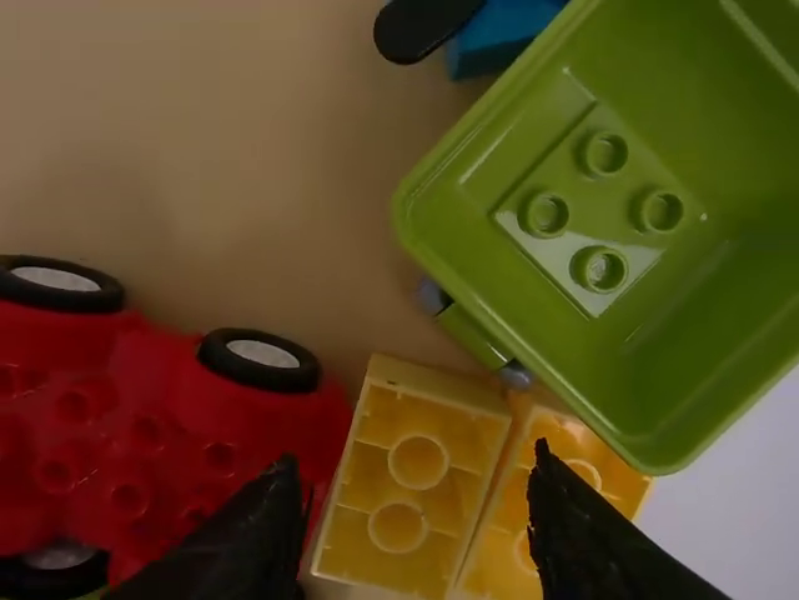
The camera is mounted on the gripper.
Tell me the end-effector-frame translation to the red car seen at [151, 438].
5.5 centimeters to the left, 0.3 centimeters up, 0.9 centimeters forward

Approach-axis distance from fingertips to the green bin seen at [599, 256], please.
2.4 centimeters

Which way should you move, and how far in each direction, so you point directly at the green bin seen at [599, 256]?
3.8 centimeters to the right, 3.8 centimeters up

